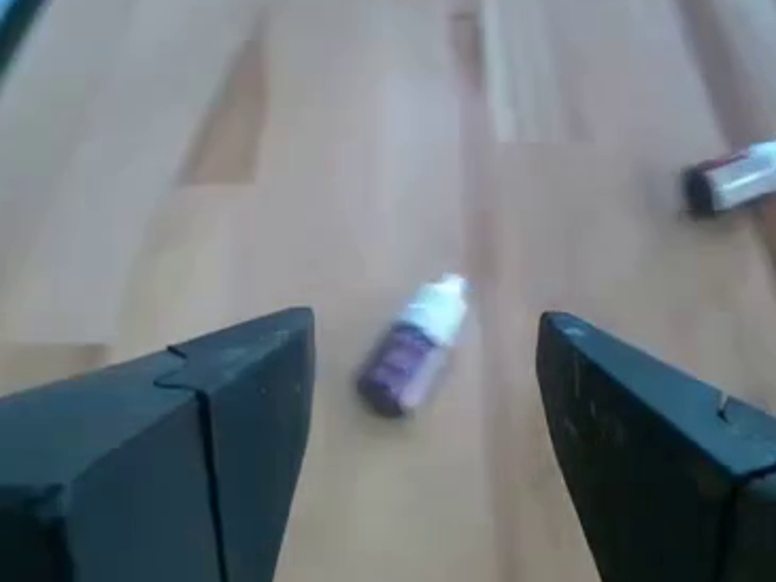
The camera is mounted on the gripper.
Input: does the gripper's pointing line pass within 0.025 meters of the purple bottle
Yes or no?
Output: no
Input: How deep is the purple bottle relative to the fingertips, in the gripper's pointing direction?
Output: Looking down the gripper's axis, the fingertips are behind the purple bottle by 0.078 meters.
Input: Report fingertip-to-white cap at pixel (434, 313) range.
Output: The white cap at pixel (434, 313) is located 0.104 meters from the end effector's fingertips.
